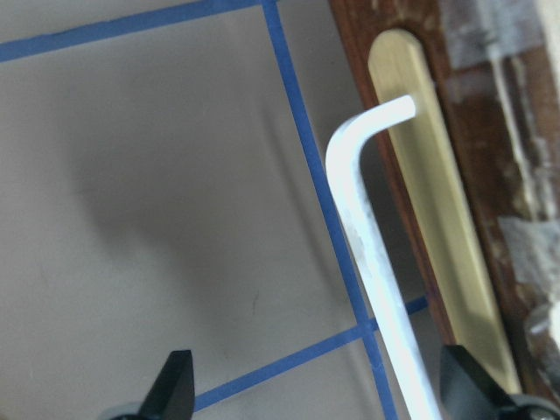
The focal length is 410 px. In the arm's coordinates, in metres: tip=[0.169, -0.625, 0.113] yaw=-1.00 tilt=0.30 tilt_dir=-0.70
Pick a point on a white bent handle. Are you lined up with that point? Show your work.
White bent handle: at (346, 143)
Where the gripper would land: (254, 294)
Gap right in the image ≈ -0.001 m
Gap up in the image ≈ 0.079 m
Image right, in the arm's axes = (cos(yaw), sin(yaw)) = (cos(-1.00), sin(-1.00)) = (0.540, -0.841)
Image up, in the arm's axes = (-sin(yaw), cos(yaw)) = (0.841, 0.540)
Move = gap right × image right + gap up × image up = -0.001 × (0.540, -0.841) + 0.079 × (0.841, 0.540) = (0.066, 0.044) m
Target = tip + move = (0.169, -0.625) + (0.066, 0.044) = (0.235, -0.581) m
Distance to move = √(0.066² + 0.044²) = 0.079 m
Lined up (within 0.02 m)? 0.079 ≥ 0.02, so no
